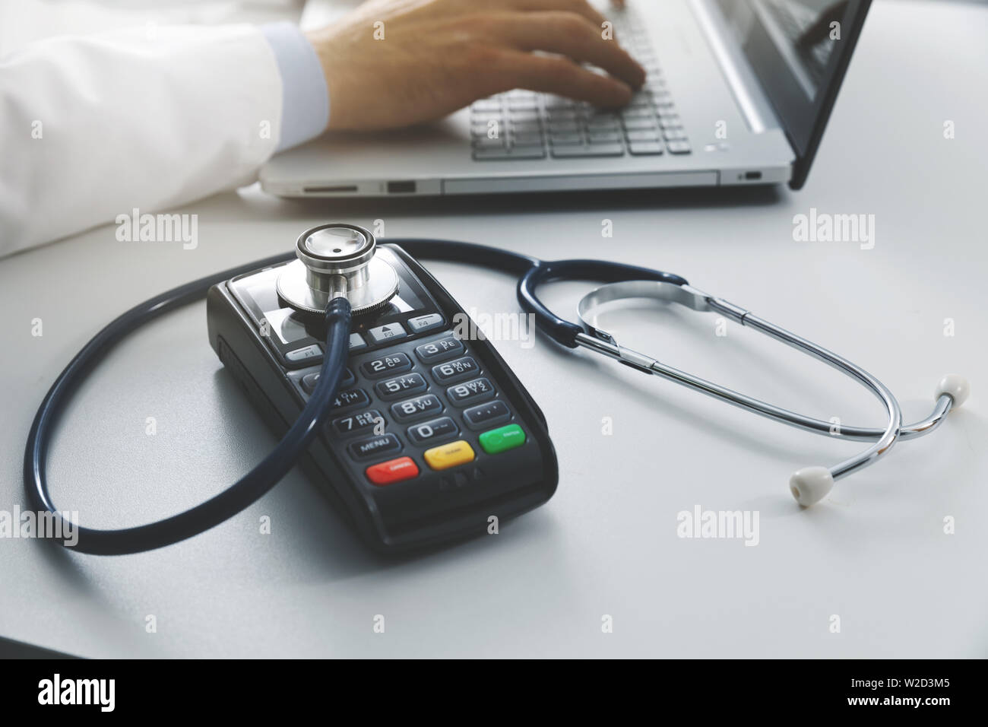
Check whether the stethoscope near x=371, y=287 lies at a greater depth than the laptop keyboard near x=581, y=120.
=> No
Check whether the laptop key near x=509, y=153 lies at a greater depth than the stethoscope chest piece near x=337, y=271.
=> Yes
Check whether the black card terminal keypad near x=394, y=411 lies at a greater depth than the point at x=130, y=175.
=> No
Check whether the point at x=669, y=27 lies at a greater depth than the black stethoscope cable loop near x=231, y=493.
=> Yes
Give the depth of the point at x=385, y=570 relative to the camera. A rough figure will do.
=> 18 in
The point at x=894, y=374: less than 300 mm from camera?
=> No
